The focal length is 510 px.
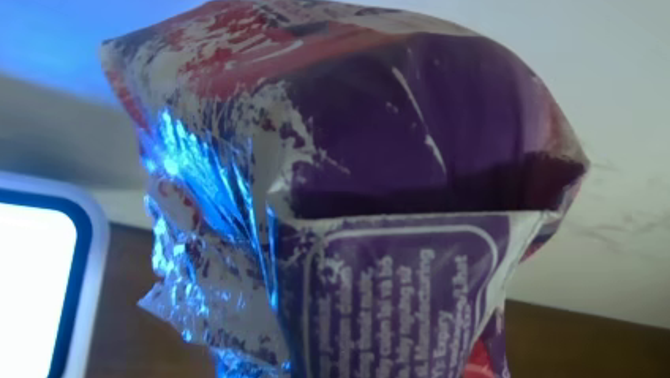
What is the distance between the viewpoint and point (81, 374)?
0.227 metres

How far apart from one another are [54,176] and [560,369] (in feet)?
1.501

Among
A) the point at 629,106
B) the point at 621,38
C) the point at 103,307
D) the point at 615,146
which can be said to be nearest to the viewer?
the point at 621,38

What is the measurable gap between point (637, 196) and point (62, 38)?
341mm

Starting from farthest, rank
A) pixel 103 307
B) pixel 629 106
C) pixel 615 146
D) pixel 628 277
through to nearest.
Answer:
pixel 628 277 > pixel 103 307 > pixel 615 146 > pixel 629 106

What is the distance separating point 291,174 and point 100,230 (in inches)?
7.86

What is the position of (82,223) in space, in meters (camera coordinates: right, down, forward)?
(-0.110, 0.015, 0.234)

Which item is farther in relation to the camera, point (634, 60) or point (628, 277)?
point (628, 277)

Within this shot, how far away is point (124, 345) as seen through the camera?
0.998 feet

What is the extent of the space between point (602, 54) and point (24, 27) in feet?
0.783

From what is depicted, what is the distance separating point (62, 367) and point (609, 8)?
26.7 centimetres

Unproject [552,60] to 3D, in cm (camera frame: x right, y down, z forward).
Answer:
(9.8, -5.8, 22.1)

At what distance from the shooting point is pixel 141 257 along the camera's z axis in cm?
33.1

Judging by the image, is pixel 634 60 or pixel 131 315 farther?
pixel 131 315

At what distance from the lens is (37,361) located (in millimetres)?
219

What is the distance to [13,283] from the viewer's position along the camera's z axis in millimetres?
219

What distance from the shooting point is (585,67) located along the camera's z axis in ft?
0.735

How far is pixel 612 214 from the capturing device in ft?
1.148

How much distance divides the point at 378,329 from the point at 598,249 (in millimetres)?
400

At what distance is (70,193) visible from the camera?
0.771ft

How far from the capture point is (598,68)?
22.5cm

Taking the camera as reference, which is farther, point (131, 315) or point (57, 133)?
point (131, 315)

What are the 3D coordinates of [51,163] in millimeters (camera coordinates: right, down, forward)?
(-147, -14, 278)
